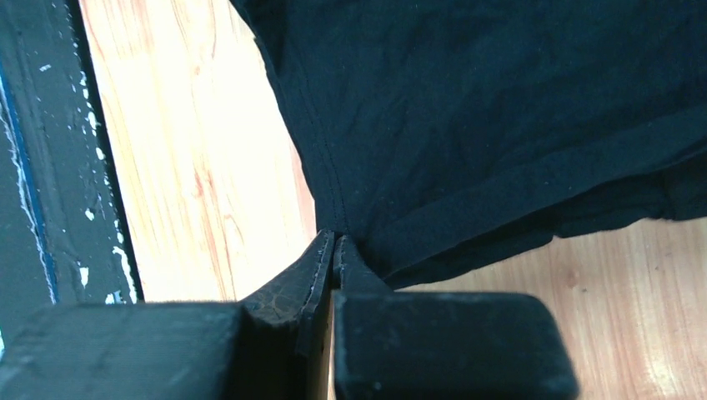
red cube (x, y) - No red cube in view
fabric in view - YES
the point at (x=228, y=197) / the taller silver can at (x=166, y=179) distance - No taller silver can visible
